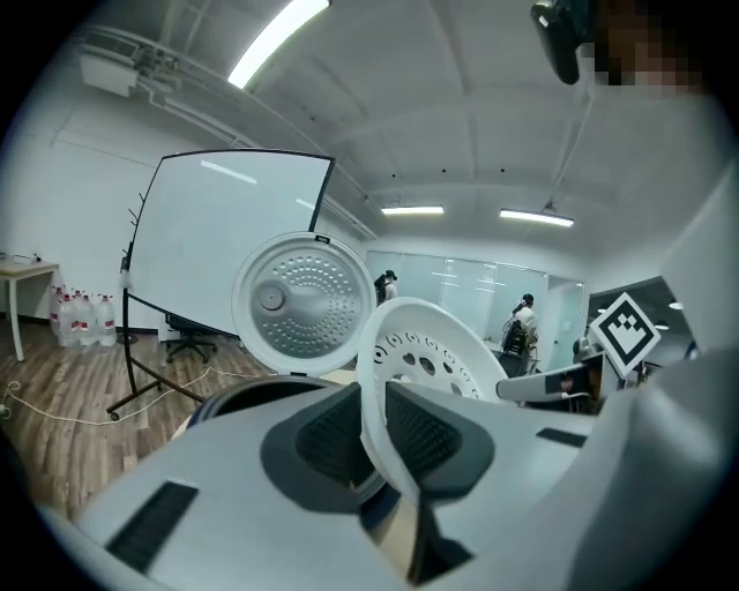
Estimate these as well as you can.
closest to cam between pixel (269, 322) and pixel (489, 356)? pixel (489, 356)
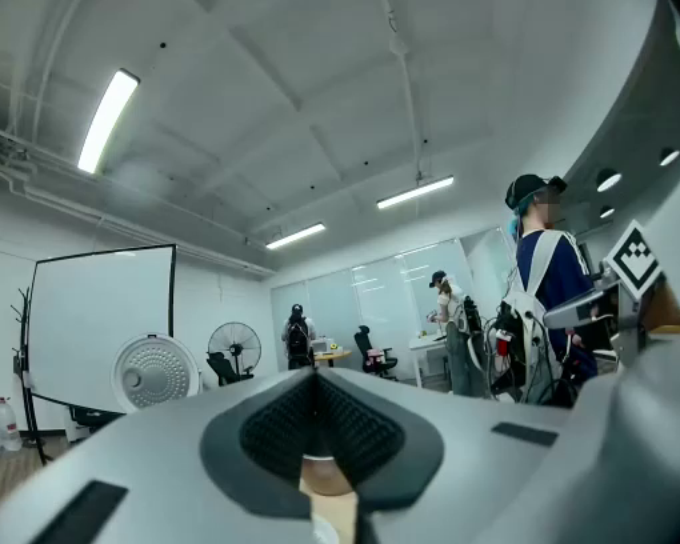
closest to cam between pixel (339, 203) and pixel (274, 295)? pixel (339, 203)
